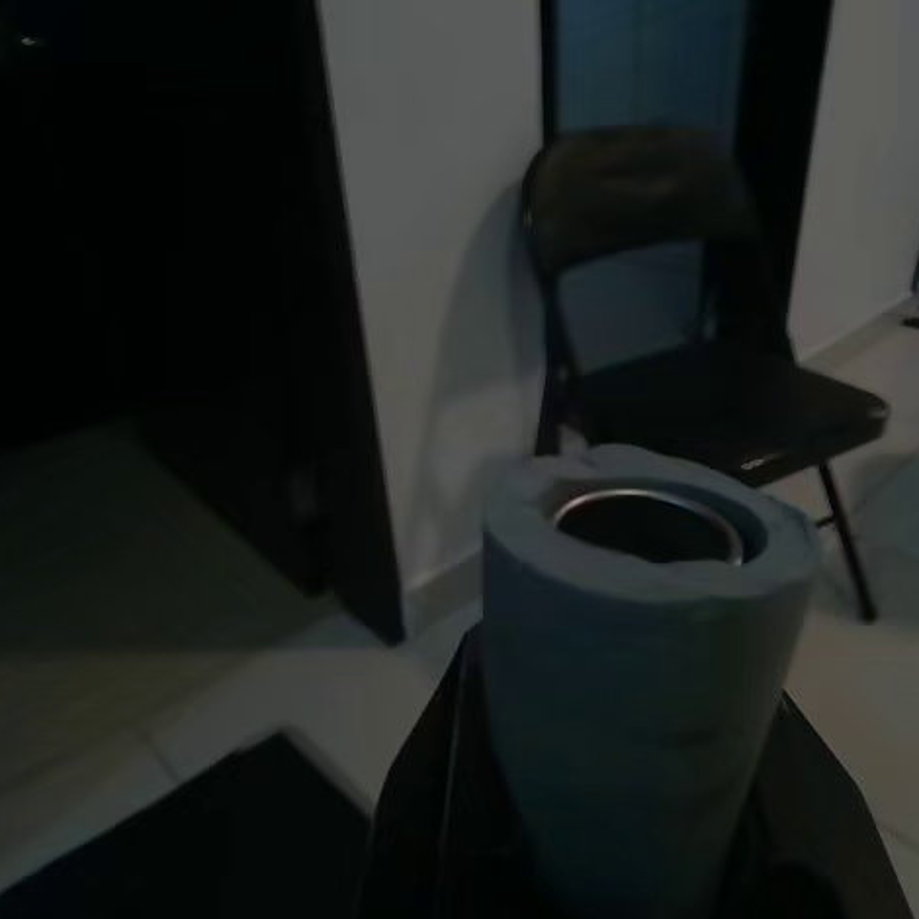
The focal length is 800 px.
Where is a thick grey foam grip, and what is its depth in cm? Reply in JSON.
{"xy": [632, 673], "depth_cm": 5.6}
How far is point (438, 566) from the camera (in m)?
1.238
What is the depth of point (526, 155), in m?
1.080
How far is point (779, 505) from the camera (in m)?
0.072
